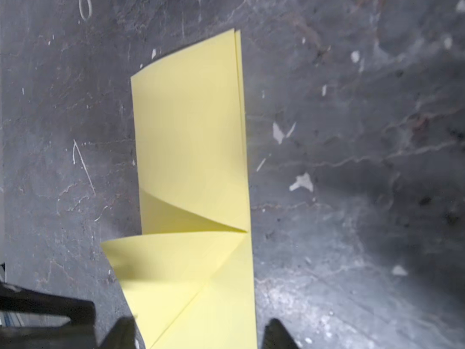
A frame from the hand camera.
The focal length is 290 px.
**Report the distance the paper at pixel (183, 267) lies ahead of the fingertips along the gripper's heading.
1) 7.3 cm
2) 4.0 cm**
1

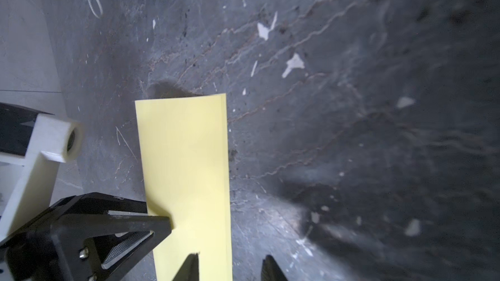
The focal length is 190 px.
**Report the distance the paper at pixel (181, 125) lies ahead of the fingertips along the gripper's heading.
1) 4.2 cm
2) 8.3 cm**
2

